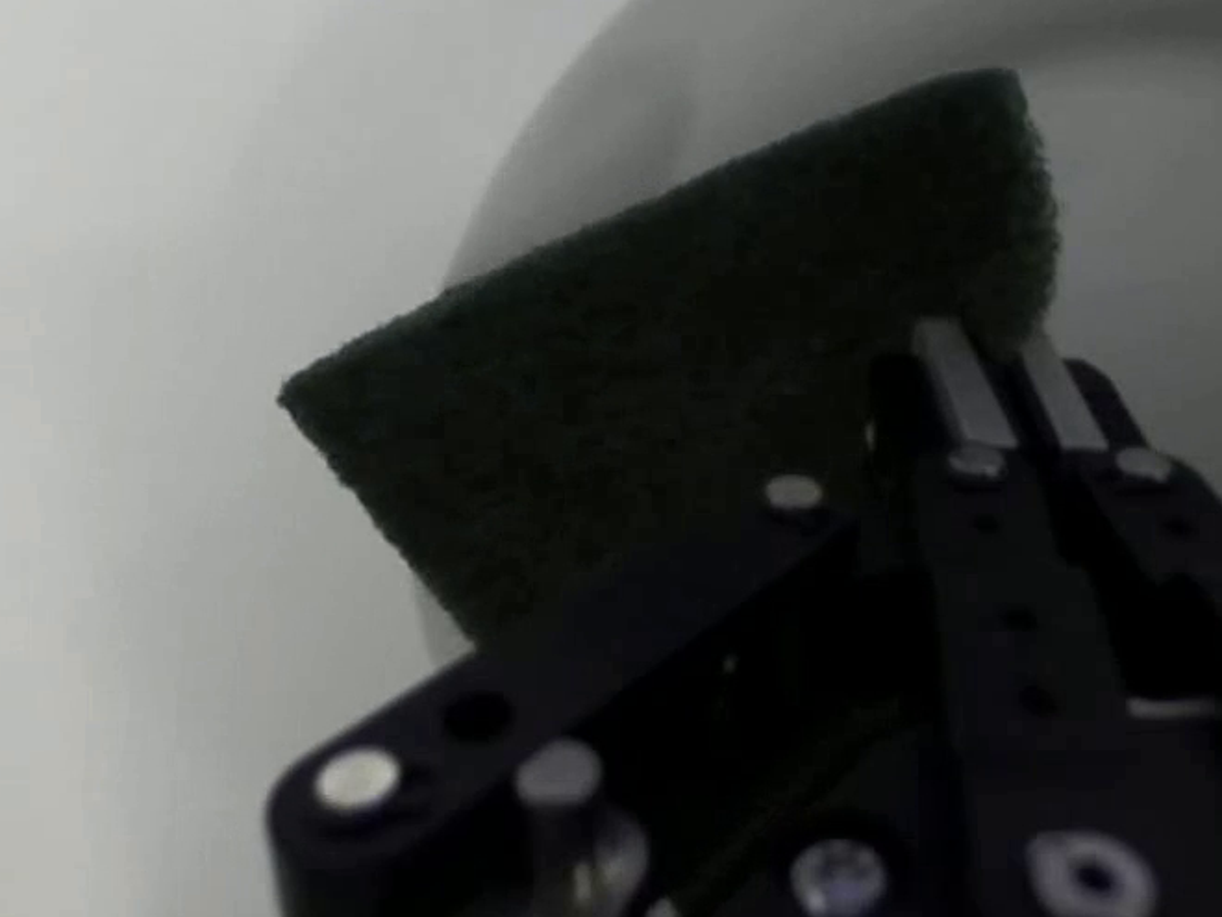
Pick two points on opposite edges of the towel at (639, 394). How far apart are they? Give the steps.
Actual size ~ 10.1 cm
Edges: (368, 515), (1057, 209)
Size in the image = sqrt((1057 - 368)**2 + (515 - 209)**2) = 754 px
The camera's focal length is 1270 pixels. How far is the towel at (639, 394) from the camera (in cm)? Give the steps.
Distance = focal length * actual size / size in the image = 1270 * 10.1 / 754 = 17.0 cm
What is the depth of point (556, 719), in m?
0.092
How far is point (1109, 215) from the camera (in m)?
0.202
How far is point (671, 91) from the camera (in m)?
0.184
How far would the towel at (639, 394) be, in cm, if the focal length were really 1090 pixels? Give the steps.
Distance = focal length * actual size / size in the image = 1090 * 10.1 / 754 = 14.6 cm
